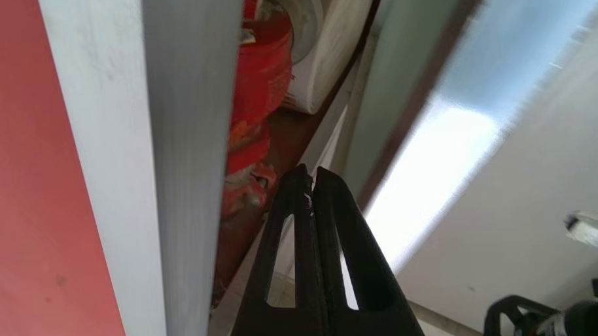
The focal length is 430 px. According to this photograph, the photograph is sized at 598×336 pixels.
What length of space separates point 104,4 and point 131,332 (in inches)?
6.59

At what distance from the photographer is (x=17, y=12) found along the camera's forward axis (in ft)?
0.320

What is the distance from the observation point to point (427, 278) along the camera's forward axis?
1.183 m

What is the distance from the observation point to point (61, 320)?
0.229 metres

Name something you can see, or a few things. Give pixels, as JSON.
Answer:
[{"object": "white rolled hose", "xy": [327, 36]}]

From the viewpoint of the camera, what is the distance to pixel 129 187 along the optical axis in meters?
0.125

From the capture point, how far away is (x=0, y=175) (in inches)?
5.88

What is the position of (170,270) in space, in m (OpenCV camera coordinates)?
(-0.049, 0.039, 0.155)

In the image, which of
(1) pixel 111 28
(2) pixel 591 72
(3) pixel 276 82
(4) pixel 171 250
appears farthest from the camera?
(2) pixel 591 72

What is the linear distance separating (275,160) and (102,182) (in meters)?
0.427

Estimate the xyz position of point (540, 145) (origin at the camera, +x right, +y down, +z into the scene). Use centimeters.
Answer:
(45.4, -4.1, 83.3)

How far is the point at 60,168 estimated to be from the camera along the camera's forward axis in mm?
132

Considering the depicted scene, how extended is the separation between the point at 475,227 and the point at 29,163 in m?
1.012

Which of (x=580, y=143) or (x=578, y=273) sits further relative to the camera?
(x=578, y=273)

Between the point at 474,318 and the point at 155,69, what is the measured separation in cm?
140.0

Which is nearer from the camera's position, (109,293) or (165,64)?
(165,64)

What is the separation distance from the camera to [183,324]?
197mm

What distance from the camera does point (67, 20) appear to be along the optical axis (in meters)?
0.094
